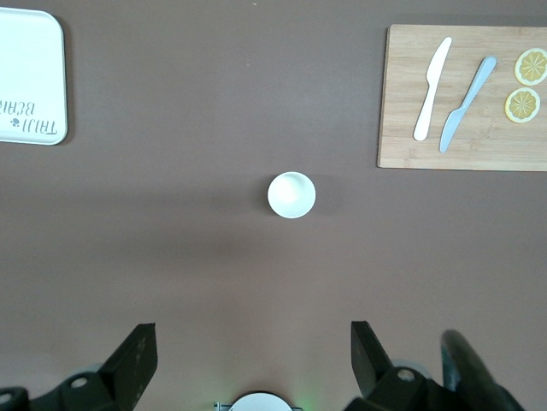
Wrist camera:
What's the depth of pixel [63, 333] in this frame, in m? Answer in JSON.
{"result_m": 0.67}
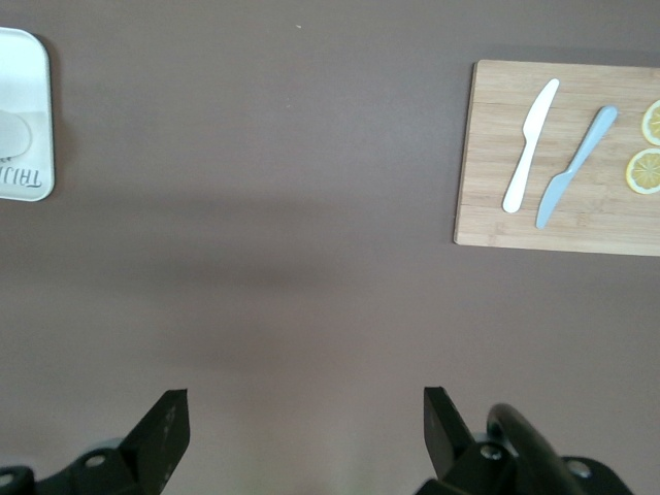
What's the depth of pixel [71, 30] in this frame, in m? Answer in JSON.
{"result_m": 0.51}
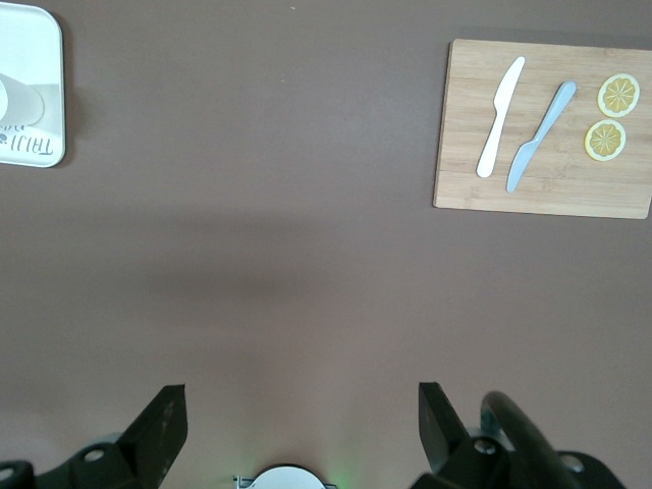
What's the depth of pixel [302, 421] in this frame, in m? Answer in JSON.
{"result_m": 0.68}
